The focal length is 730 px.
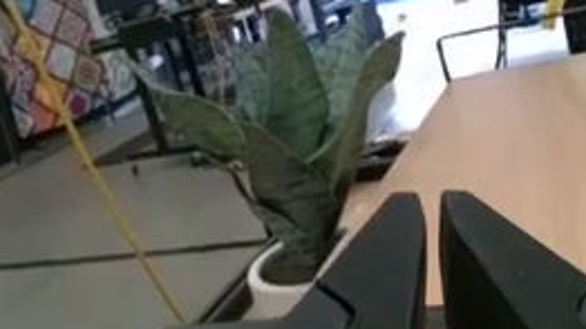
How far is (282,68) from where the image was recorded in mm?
463

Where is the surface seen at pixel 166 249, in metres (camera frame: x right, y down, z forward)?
(-0.537, 0.358, 3.254)

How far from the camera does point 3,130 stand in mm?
5148

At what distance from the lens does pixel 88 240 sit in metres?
3.676

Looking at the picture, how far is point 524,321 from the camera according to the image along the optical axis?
0.068 m

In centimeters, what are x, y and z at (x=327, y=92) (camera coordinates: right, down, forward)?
(2.4, -4.8, 47.7)

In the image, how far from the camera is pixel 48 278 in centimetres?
336.7

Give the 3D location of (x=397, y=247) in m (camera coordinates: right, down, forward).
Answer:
(0.012, 0.009, 0.084)

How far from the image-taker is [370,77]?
44.8 cm

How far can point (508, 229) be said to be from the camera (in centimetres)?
8.9

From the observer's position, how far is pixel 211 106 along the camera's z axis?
0.449 m

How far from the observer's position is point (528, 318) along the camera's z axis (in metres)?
0.068
